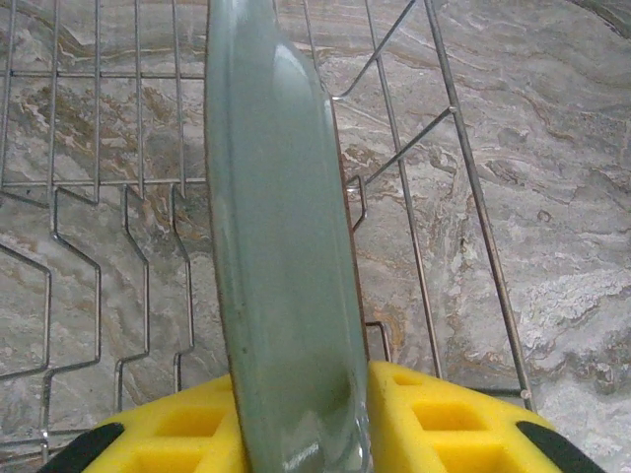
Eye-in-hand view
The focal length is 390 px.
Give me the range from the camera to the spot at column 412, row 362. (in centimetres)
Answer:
27.8
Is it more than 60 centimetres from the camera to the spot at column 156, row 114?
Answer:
No
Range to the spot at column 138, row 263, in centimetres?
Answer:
25.3
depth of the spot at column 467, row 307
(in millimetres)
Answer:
299
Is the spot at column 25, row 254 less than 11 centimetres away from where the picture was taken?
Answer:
No
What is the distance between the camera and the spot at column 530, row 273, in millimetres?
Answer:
321
